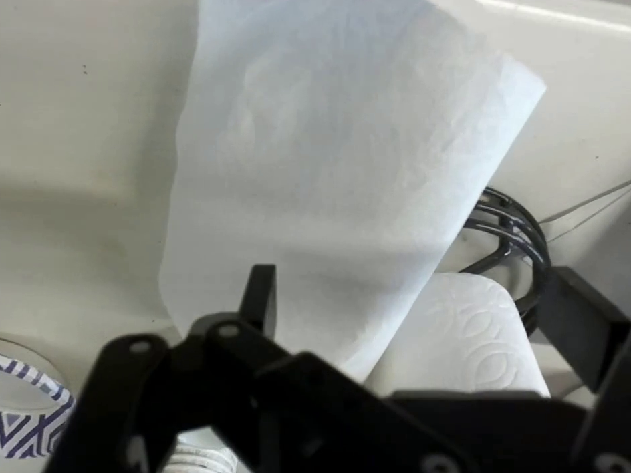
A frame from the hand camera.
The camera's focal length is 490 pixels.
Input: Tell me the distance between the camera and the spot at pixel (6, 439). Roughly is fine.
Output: 17in from the camera.
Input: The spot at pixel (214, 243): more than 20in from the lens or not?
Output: No
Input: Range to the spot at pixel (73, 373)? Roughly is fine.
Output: Somewhere near 16in.
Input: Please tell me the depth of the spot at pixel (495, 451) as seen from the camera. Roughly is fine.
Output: Maybe 3in.
